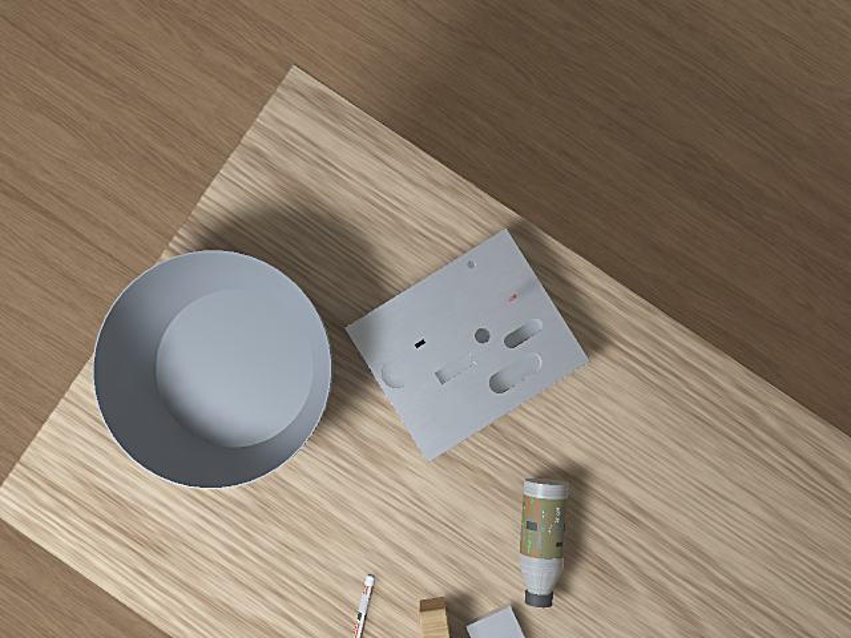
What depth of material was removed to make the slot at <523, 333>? 3.0 centimeters
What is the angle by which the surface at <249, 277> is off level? 63°
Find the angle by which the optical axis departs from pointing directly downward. 3°
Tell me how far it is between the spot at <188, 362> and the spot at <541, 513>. 42.6 centimeters
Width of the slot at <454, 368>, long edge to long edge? 1.5 centimeters
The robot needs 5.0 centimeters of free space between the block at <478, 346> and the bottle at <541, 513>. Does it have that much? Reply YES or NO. YES
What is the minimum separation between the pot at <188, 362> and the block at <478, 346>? 2.3 centimeters
